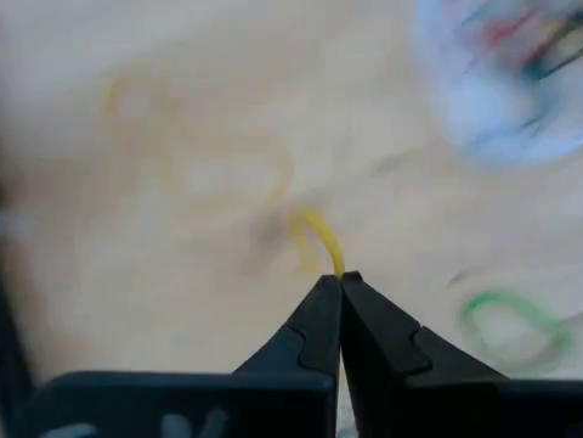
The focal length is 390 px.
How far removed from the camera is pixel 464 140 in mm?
270

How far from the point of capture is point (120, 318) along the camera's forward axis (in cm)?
27.5

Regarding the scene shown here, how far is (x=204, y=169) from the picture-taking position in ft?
0.914

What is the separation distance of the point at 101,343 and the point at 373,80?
26.6 centimetres

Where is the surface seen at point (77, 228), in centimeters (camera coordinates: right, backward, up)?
(-15.4, -28.0, -0.7)

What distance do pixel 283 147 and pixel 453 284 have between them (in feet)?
0.490

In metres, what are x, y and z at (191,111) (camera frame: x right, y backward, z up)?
(-0.072, -0.282, 0.077)

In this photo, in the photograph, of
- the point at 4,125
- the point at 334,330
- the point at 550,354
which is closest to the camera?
the point at 334,330

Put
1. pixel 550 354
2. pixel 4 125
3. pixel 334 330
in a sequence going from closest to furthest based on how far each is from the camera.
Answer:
pixel 334 330
pixel 550 354
pixel 4 125

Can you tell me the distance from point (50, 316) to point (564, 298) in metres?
0.356

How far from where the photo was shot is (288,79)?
0.280 metres

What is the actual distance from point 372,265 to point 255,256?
0.080 metres

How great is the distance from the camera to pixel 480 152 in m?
0.269

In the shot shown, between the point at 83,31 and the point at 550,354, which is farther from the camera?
the point at 83,31

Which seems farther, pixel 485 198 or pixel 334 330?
pixel 485 198

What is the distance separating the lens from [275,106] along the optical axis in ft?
0.917

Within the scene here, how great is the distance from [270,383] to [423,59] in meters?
0.288

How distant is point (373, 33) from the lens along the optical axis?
11.02 inches

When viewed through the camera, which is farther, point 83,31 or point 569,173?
point 83,31

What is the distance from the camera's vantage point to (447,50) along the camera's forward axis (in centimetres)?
27.5

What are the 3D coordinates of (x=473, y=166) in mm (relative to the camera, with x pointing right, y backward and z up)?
(124, -269, 36)

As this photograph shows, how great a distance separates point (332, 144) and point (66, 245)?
0.666ft

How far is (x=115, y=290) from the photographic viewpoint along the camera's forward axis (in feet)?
0.906
